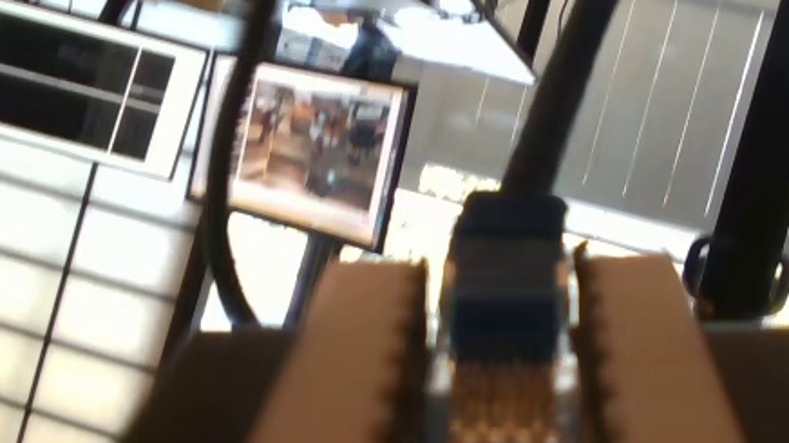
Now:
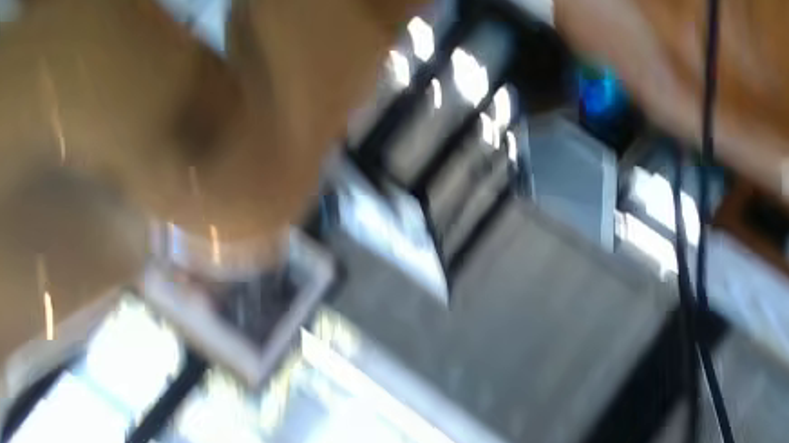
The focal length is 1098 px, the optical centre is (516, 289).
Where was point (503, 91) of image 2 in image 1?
out of view
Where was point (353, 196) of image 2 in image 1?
[386, 5]
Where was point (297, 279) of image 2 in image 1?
[371, 112]
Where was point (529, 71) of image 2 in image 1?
out of view
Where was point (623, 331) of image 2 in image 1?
[741, 58]
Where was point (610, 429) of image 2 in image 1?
[759, 150]
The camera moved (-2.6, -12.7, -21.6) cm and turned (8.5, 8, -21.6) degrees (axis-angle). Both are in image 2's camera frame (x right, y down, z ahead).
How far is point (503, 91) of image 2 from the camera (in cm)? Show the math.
Match in image 1: out of view, so can't triangulate
Depth by eye: about 197.2 cm
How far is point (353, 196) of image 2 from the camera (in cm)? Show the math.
Match in image 1: (386, 5)
Lens distortion: small
Corrected for the turn = (386, 5) rotated by (-8.5, -8, 21.6) degrees = (320, 111)
Disparity in y = 111 - 196 = -85 px
Pixels from centre = 111 - 289 = -178 px
Depth = (focal length * move down - pixels from centre * move ahead) / disparity = (1098 * (-12.7) - (-178) * (-21.6)) / (-85) = (-13944.6 - 3844.8) / (-85) = -17789.4 / (-85) = 209.3 cm
